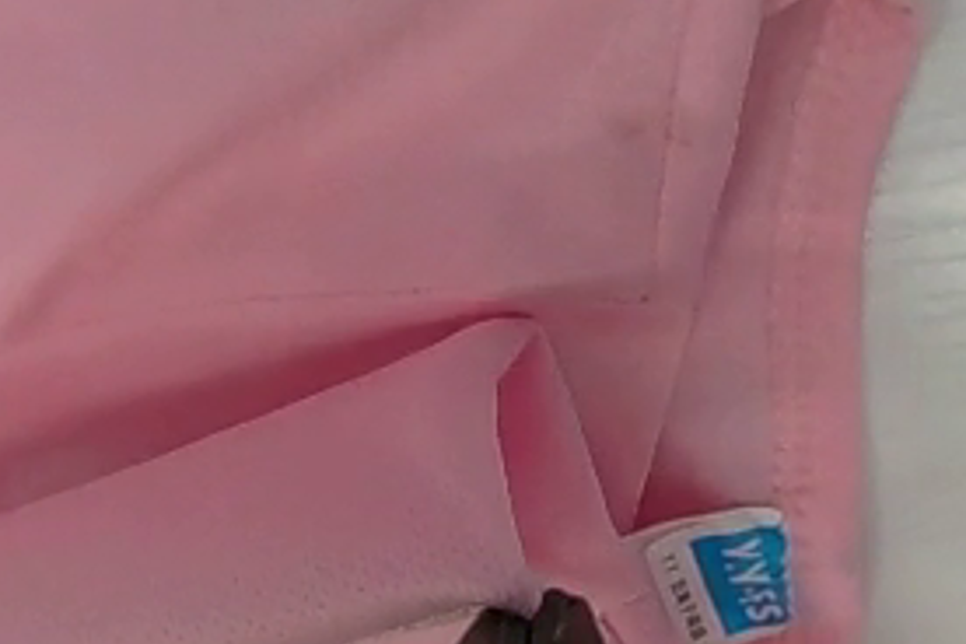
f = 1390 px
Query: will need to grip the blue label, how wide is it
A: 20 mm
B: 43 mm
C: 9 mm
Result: A
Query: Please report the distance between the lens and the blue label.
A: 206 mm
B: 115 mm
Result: A
